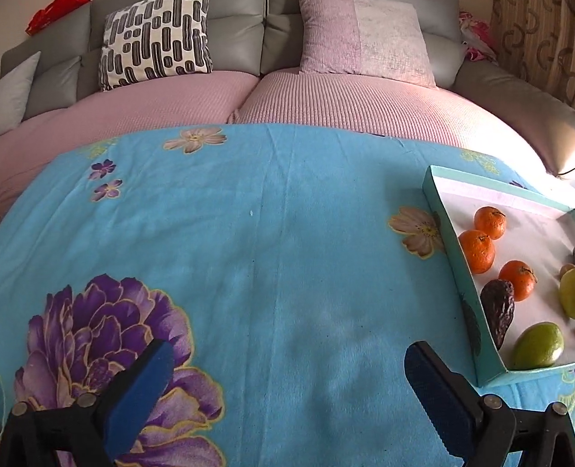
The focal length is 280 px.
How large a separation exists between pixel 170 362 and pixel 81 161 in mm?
391

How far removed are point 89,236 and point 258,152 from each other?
214 millimetres

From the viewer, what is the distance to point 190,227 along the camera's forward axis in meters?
0.238

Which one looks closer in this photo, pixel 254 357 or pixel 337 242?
pixel 254 357

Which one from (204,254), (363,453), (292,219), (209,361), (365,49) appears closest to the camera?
(363,453)

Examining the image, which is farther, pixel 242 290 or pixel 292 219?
pixel 292 219

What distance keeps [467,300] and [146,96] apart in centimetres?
72.6

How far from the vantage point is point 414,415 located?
0.127 metres

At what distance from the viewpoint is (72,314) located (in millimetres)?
162

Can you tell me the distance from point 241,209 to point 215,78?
0.622 meters

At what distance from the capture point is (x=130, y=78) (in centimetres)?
66.3

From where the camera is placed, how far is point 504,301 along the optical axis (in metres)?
0.152

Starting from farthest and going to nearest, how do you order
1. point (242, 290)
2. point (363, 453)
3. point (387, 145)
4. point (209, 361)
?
point (387, 145) → point (242, 290) → point (209, 361) → point (363, 453)

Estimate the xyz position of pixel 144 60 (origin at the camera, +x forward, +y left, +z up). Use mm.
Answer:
(642, 426, 536)

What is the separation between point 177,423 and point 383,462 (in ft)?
0.390

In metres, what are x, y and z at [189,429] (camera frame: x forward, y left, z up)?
(0.120, 0.056, -0.108)

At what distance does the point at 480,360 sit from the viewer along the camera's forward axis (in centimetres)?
14.2

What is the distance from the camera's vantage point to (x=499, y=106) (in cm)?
61.0

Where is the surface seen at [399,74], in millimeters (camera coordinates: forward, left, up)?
(653, -314, 461)

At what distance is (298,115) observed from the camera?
457 mm

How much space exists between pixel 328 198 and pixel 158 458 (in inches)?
10.06

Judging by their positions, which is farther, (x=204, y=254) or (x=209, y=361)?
(x=204, y=254)

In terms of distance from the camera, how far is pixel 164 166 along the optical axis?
0.310m
